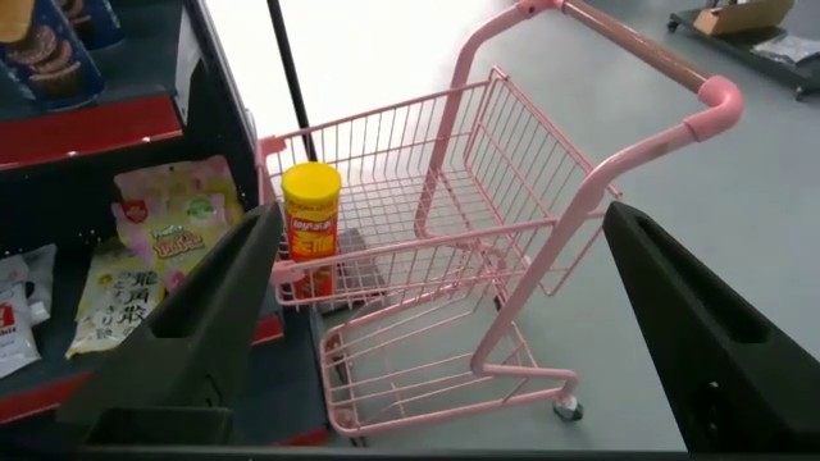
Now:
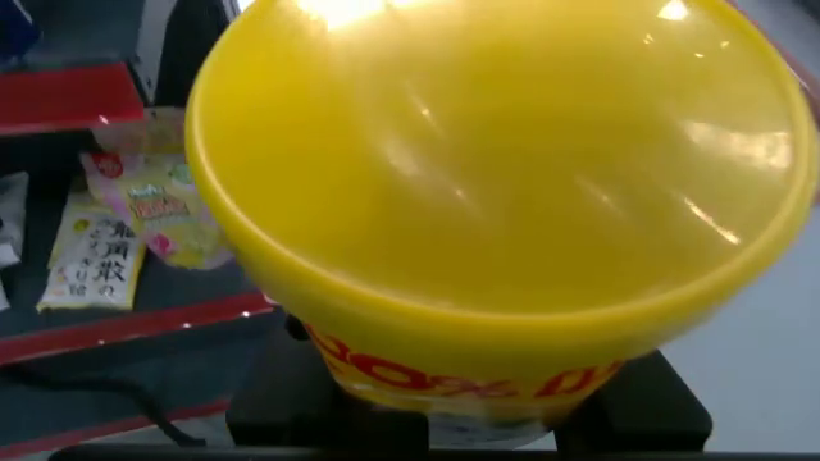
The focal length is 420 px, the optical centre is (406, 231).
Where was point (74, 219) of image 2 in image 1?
[99, 275]
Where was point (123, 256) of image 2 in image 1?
[144, 300]
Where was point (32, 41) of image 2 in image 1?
[100, 90]
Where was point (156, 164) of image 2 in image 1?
[176, 206]
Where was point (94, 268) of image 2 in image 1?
[118, 313]
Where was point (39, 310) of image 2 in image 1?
[67, 357]
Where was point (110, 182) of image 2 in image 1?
[136, 227]
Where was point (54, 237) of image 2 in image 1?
[79, 295]
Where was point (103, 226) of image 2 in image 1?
[124, 278]
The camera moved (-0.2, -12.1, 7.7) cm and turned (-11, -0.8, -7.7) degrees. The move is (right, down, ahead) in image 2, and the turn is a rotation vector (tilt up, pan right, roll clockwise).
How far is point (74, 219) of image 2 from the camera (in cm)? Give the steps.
Match in image 1: (99, 275)
Lens distortion: small
Without the rotation = (99, 275) rotated by (11, 0.8, 7.7) degrees = (108, 153)
Parallax in y = 153 − 219 = -66 px
Pixels from centre = 153 − 231 = -78 px
Depth = (focal length × move down − pixels from centre × move ahead) ÷ parallax = (420 × (-12.1) − (-78) × 7.7) ÷ (-66) = (-5082 − (-600.6)) ÷ (-66) = -4481.4 ÷ (-66) = 67.9 cm
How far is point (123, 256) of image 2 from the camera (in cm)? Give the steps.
Match in image 1: (144, 300)
Lens distortion: small
Without the rotation = (144, 300) rotated by (11, 0.8, 7.7) degrees = (152, 184)
Parallax in y = 184 − 256 = -72 px
Pixels from centre = 184 − 231 = -47 px
Depth = (focal length × move down − pixels from centre × move ahead) ÷ parallax = (420 × (-12.1) − (-47) × 7.7) ÷ (-72) = (-5082 − (-361.9)) ÷ (-72) = -4720.1 ÷ (-72) = 65.6 cm
